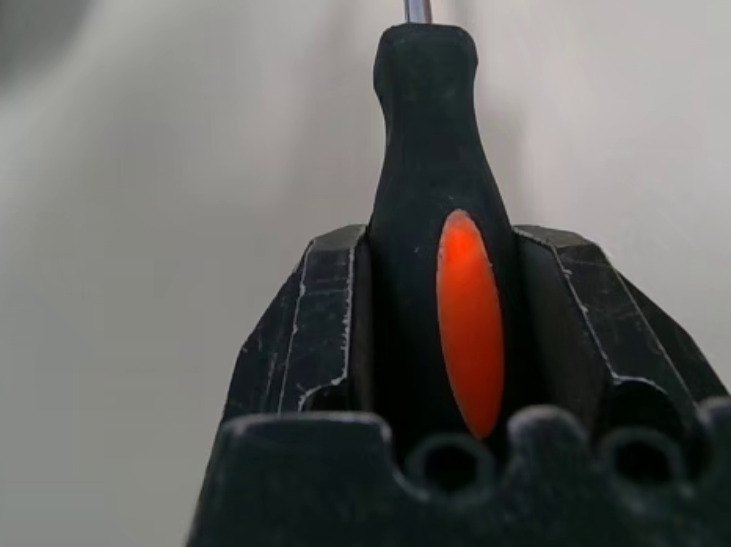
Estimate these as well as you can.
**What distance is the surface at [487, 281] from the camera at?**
approximately 8.3 centimetres

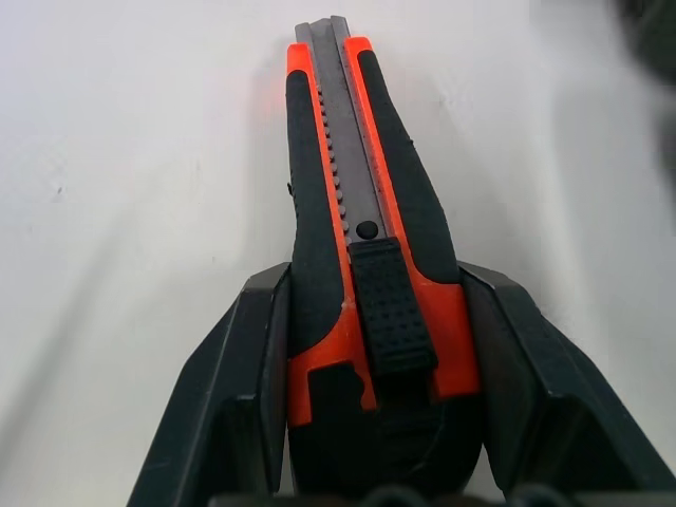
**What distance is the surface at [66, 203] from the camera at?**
approximately 12.5 centimetres

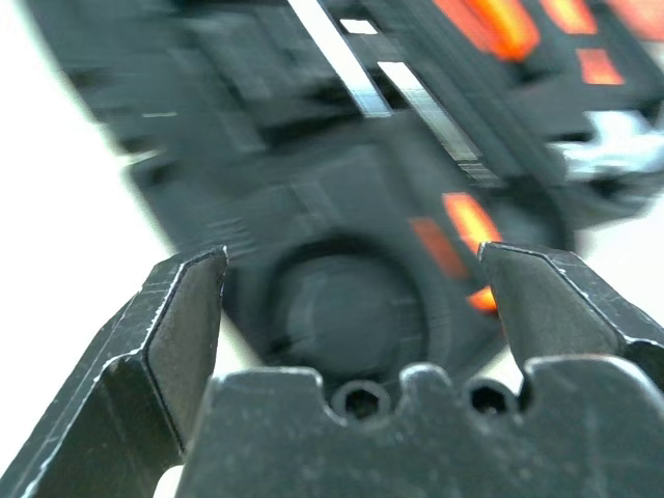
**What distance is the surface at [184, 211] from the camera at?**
approximately 13.1 centimetres

